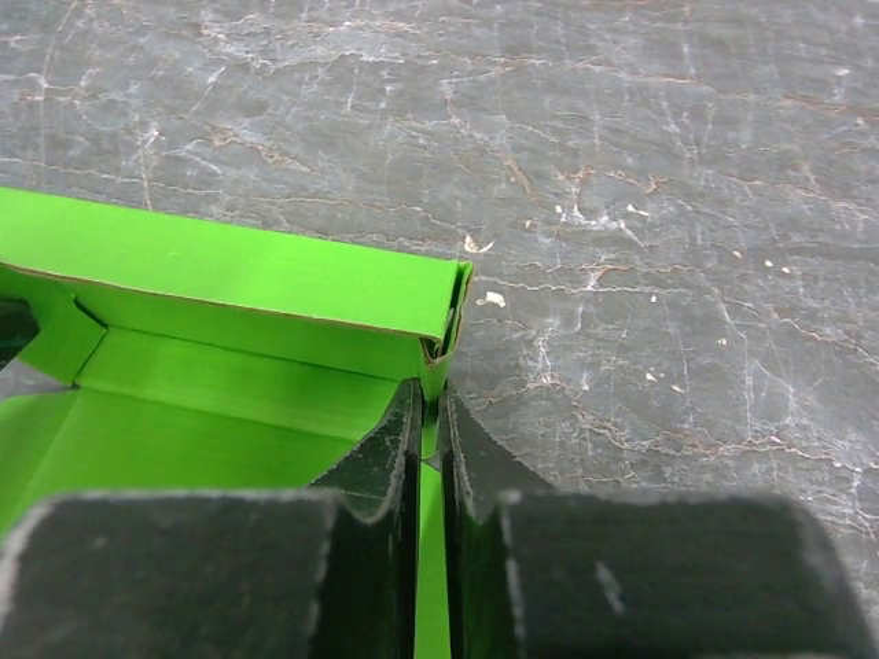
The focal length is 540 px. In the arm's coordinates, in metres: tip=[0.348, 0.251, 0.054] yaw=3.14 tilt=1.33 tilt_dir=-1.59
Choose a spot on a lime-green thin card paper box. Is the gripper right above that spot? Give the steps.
Lime-green thin card paper box: at (227, 356)
Where the gripper would land: (429, 396)
Gap right in the picture ≈ -0.069 m
Gap up in the picture ≈ 0.027 m
Picture right, in the arm's axes = (cos(yaw), sin(yaw)) = (cos(3.14), sin(3.14)) = (-1.000, 0.002)
Picture up, in the arm's axes = (-sin(yaw), cos(yaw)) = (-0.002, -1.000)
Move = gap right × picture right + gap up × picture up = -0.069 × (-1.000, 0.002) + 0.027 × (-0.002, -1.000) = (0.069, -0.027) m
Target = tip + move = (0.348, 0.251) + (0.069, -0.027) = (0.417, 0.224) m
Distance to move = √(0.069² + (-0.027)²) = 0.074 m
Lined up (within 0.02 m)? 0.074 ≥ 0.02, so no
